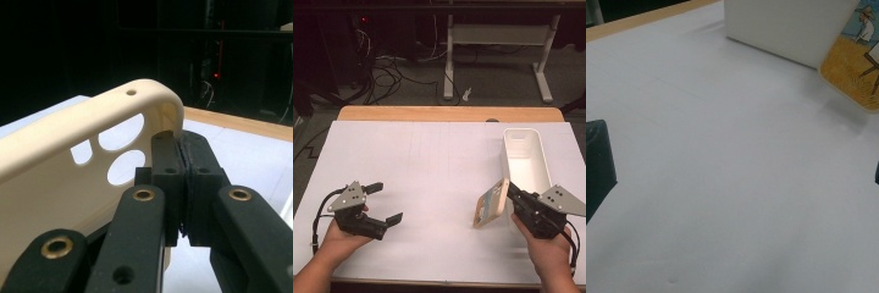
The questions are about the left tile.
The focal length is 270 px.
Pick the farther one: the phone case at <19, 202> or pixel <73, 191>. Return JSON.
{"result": "pixel <73, 191>"}
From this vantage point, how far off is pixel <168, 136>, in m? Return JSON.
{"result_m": 0.116}
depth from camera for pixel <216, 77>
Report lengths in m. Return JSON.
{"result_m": 2.132}
